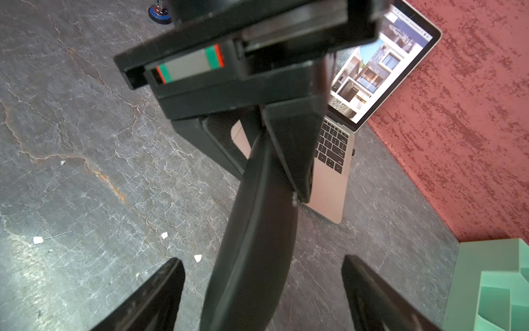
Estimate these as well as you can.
Give the horizontal offset in the image from the fingertips to the wireless mouse receiver at (354, 151). (Unit: cm)
Answer: 20.1 centimetres to the right.
Robot, how far forward along the gripper's axis is the wireless mouse receiver at (354, 151) from your fingertips in cm?
Answer: Roughly 31.3 centimetres.
